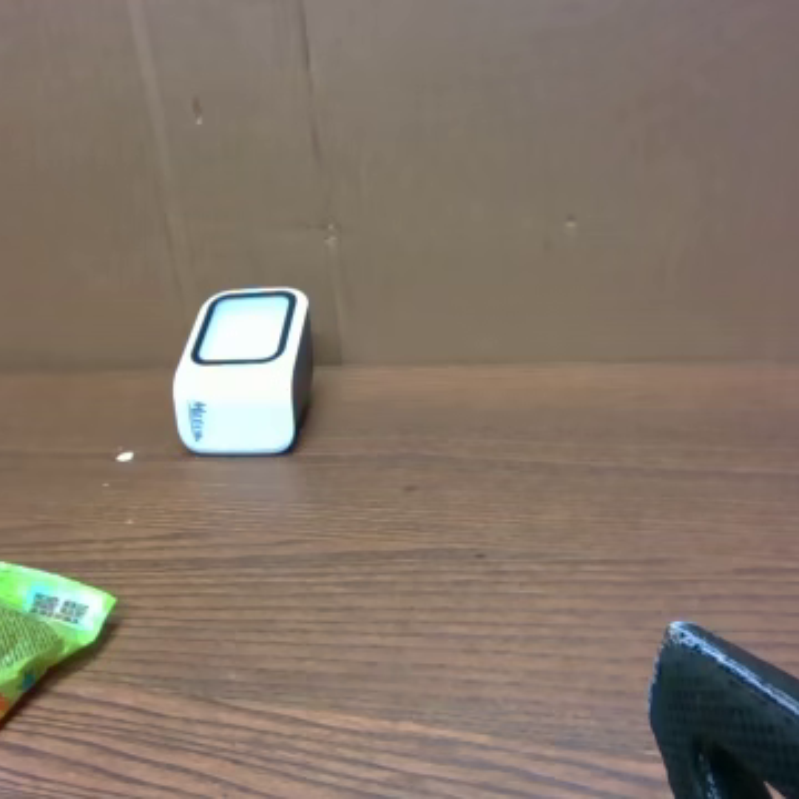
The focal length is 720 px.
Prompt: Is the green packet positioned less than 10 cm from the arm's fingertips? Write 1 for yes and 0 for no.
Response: 0

